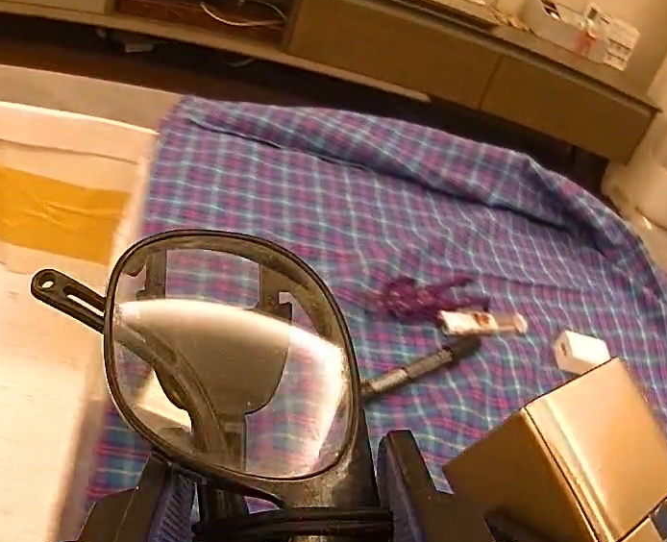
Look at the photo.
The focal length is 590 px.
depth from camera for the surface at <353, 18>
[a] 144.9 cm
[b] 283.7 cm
a
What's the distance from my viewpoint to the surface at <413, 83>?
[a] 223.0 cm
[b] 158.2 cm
b
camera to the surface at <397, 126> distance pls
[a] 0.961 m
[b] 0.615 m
b
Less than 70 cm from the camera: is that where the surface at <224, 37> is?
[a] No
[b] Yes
a
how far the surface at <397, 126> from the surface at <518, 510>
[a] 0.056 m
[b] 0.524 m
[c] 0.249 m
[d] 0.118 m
b
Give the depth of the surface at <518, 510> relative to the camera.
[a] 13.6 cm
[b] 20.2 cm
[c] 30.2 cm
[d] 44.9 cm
a
